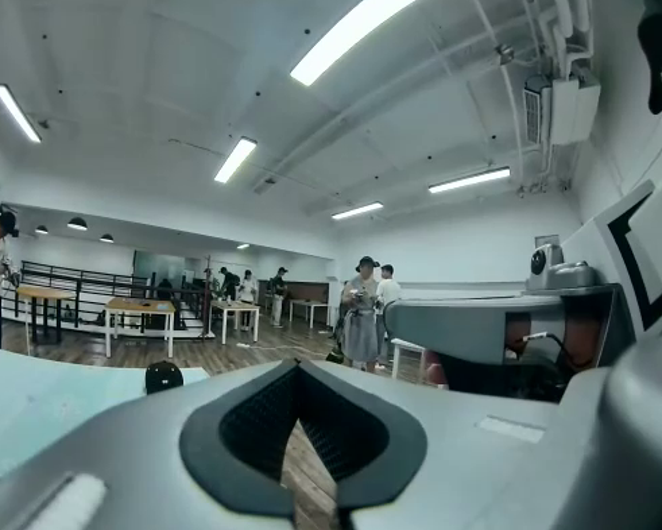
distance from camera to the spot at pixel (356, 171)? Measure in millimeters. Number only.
3620
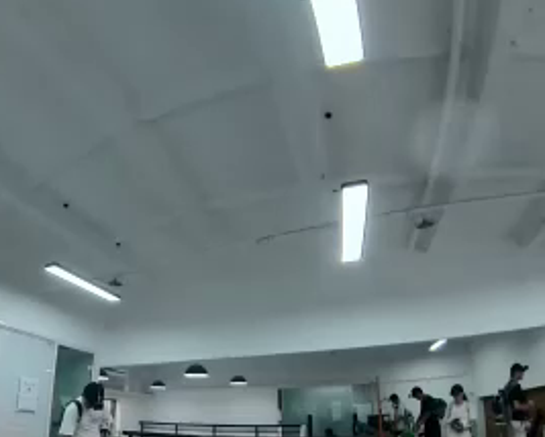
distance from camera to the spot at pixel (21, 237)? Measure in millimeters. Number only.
3306
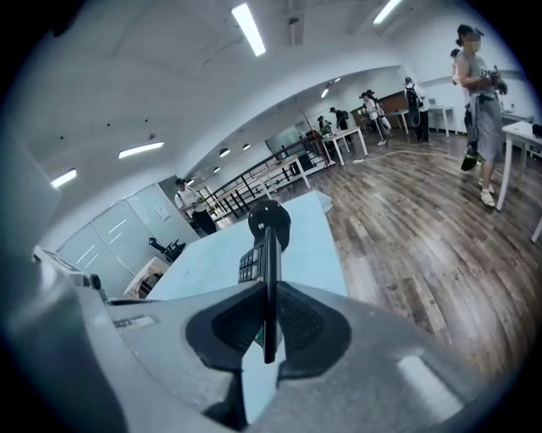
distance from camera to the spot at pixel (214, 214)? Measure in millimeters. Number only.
4759
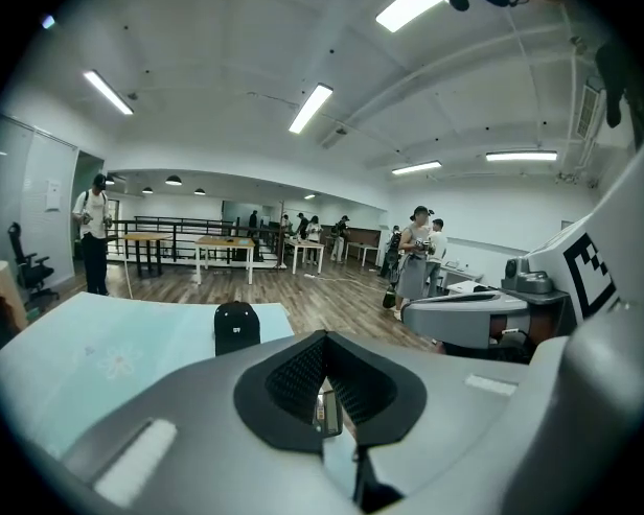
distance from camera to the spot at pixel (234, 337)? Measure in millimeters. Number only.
431
